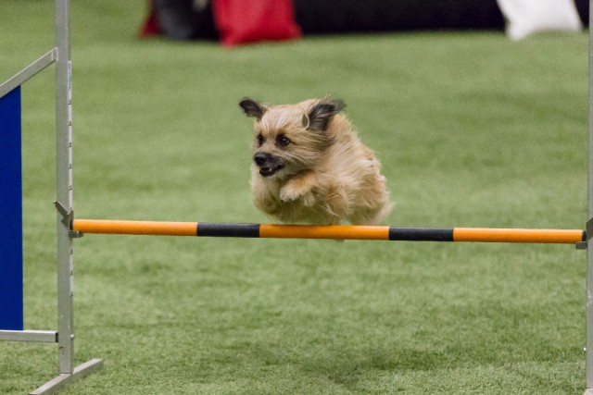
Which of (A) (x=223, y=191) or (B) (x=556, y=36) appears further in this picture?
(B) (x=556, y=36)

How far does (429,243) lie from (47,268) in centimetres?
257

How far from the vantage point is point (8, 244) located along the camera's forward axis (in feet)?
26.0

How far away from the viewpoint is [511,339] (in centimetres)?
898

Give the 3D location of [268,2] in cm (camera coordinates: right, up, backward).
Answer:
(-35, 244, -2417)

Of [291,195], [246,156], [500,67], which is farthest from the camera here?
[500,67]

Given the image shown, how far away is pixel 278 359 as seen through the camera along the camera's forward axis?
8641 mm

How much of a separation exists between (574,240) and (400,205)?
740 cm

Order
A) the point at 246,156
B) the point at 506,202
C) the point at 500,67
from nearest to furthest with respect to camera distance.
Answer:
the point at 506,202 → the point at 246,156 → the point at 500,67

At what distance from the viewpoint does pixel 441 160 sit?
54.5 feet

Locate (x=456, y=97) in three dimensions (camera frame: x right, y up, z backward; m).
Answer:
(1.64, 1.03, -19.87)

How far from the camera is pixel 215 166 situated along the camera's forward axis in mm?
16844

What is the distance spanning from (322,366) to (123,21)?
20.6m

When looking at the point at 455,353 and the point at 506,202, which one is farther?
the point at 506,202

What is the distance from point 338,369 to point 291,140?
4.57ft

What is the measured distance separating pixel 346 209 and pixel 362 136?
33.2ft

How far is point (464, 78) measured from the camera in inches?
834

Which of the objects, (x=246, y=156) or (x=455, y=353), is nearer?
(x=455, y=353)

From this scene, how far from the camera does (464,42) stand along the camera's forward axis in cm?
2416

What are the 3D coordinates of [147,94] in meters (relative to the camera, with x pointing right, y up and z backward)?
(-1.60, 1.11, -20.78)

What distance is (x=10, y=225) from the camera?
25.9 ft

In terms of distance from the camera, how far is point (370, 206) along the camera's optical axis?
8117 mm

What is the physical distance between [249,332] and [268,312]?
0.66m
